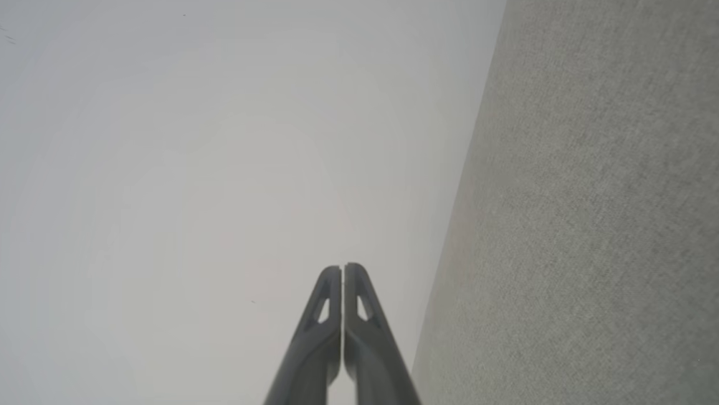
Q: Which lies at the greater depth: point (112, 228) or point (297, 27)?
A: Point (112, 228)
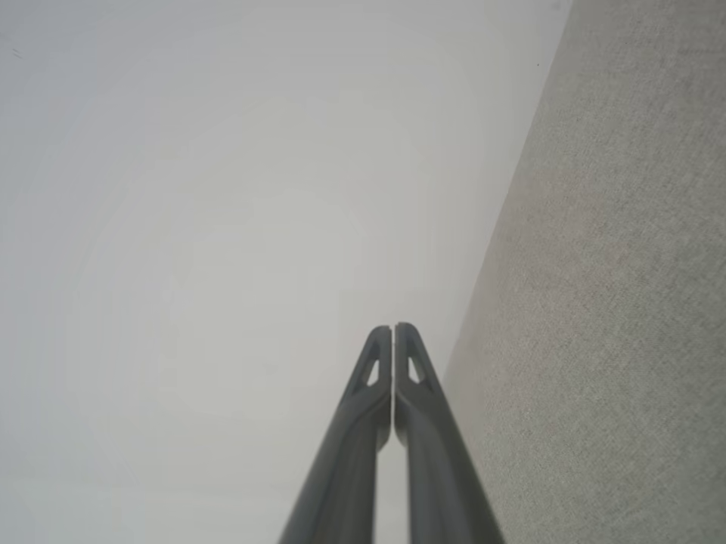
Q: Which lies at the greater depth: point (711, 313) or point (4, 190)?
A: Point (4, 190)
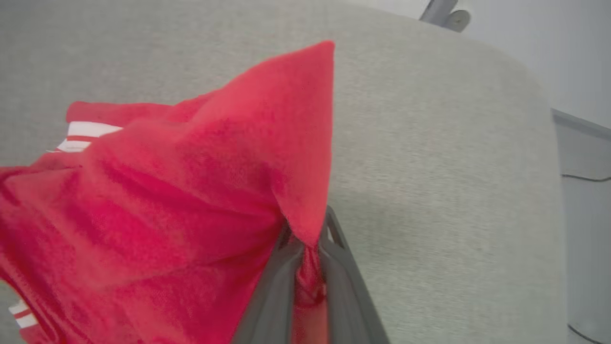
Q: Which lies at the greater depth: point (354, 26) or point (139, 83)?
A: Point (354, 26)
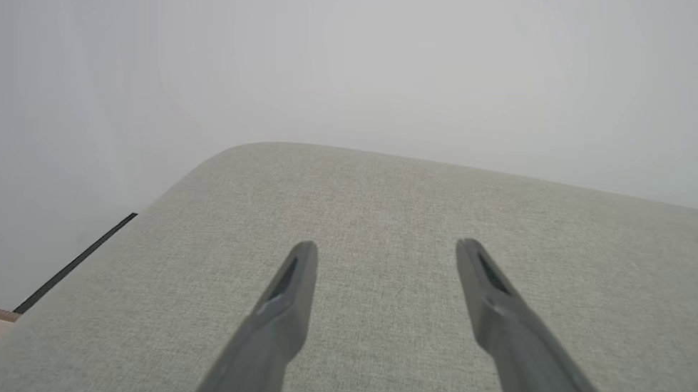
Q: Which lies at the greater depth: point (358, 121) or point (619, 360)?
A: Point (358, 121)
